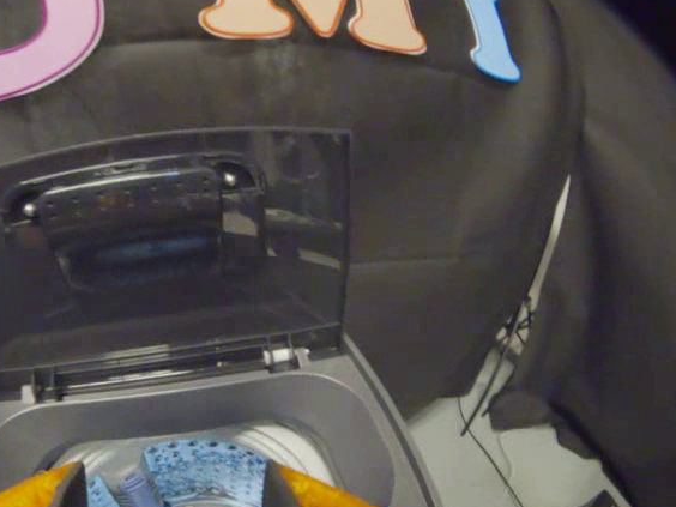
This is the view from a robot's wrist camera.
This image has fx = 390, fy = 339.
Figure out the depth difference between the spot at pixel [438, 114] and the closer spot at pixel [400, 484]
[A] 123.3 cm
[B] 29.9 cm
[C] 60.8 cm
B
Roughly how much farther back than the washing machine seen at [369, 436] is the spot at pixel [139, 125]?
[A] 15.8 cm
[B] 8.4 cm
B
For this image, determine the depth of the spot at pixel [8, 119].
[A] 47.8 cm
[B] 30.4 cm
B
distance camera the spot at pixel [212, 53]
[A] 252.5 cm
[B] 134.6 cm
[C] 71.8 cm
[D] 38.3 cm
D
I want to know how far the spot at pixel [212, 53] is from the spot at pixel [8, 119].
[A] 14.6 cm
[B] 5.1 cm
[C] 8.6 cm
[D] 24.7 cm
D
How far off is the spot at pixel [36, 337] from whoever took this picture?
[A] 53.1 cm
[B] 11.0 cm
[C] 24.2 cm
C
how far the washing machine seen at [369, 436] from the spot at pixel [195, 321]
[A] 8.9 cm
[B] 39.3 cm
[C] 18.7 cm
[D] 4.2 cm
C
What distance is there between the spot at pixel [400, 484] and the spot at pixel [438, 114]?
[A] 29.3 cm
[B] 52.9 cm
B
